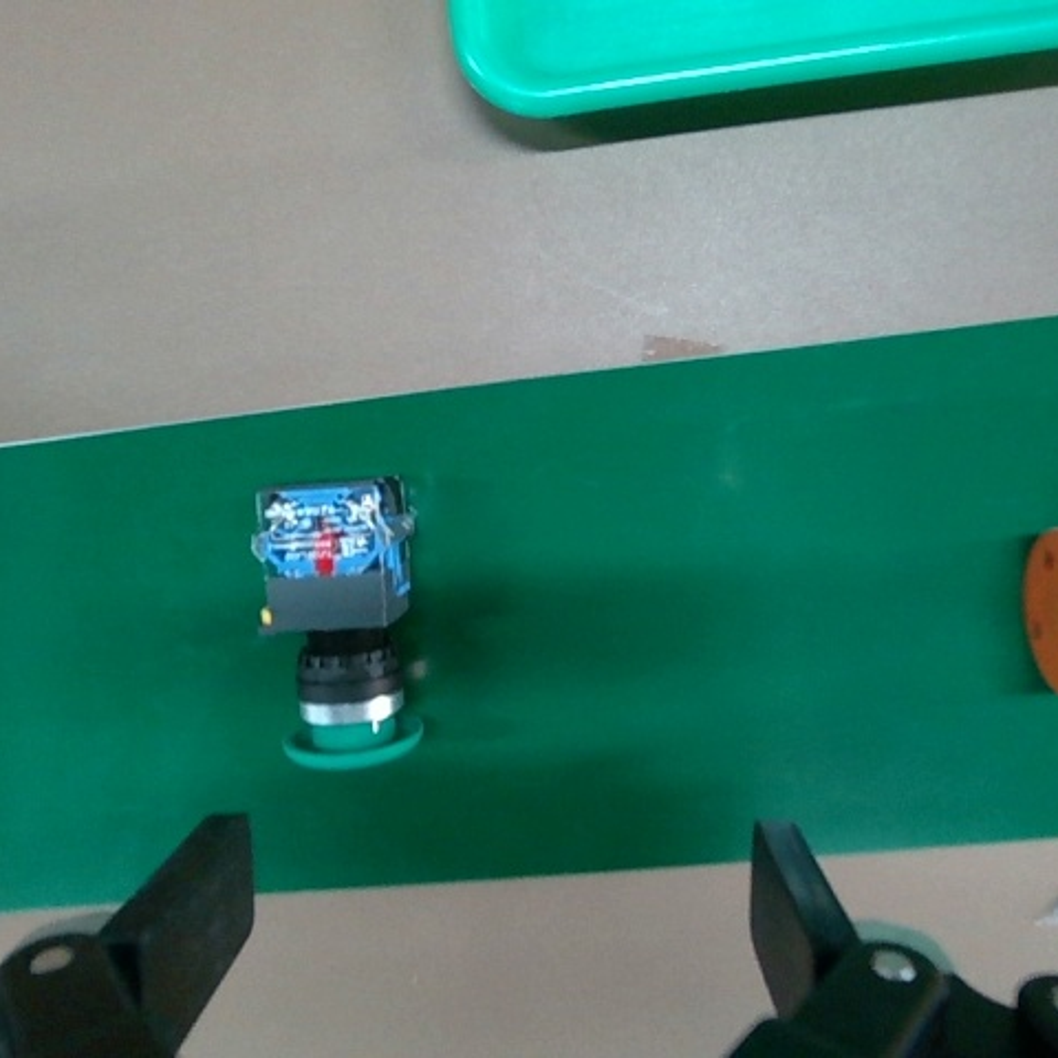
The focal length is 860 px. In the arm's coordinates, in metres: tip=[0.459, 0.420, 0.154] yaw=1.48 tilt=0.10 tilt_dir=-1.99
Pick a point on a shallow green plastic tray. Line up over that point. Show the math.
Shallow green plastic tray: at (543, 56)
Where the gripper would land: (553, 710)
Offset right in the picture ~ -0.005 m
Offset up in the picture ~ 0.214 m
Picture right, in the arm's axes = (cos(yaw), sin(yaw)) = (cos(1.48), sin(1.48)) = (0.091, 0.996)
Picture up, in the arm's axes = (-sin(yaw), cos(yaw)) = (-0.996, 0.091)
Move = offset right * picture right + offset up * picture up = -0.005 * (0.091, 0.996) + 0.214 * (-0.996, 0.091) = (-0.214, 0.014) m
Goal = tip + move = (0.459, 0.420) + (-0.214, 0.014) = (0.245, 0.434) m
Distance to move = sqrt((-0.214)**2 + 0.014**2) = 0.214 m
Lined up already (within 0.02 m)? 0.214 >= 0.02, so no
